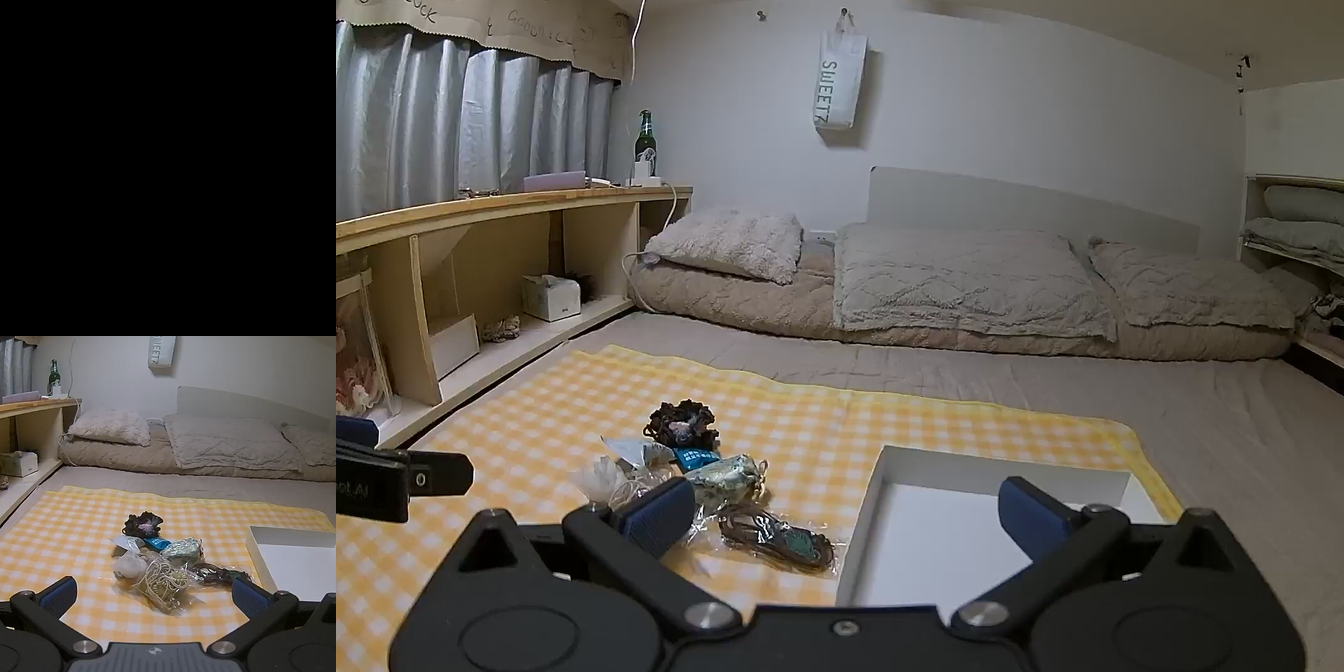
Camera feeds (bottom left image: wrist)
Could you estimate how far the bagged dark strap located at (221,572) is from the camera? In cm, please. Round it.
44cm

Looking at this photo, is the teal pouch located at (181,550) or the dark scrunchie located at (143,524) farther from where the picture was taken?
The dark scrunchie

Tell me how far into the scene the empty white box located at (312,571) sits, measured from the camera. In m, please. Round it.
0.47m

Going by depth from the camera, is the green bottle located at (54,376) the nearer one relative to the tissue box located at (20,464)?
No

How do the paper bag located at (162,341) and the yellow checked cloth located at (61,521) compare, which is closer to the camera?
The yellow checked cloth

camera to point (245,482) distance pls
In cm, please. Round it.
103cm

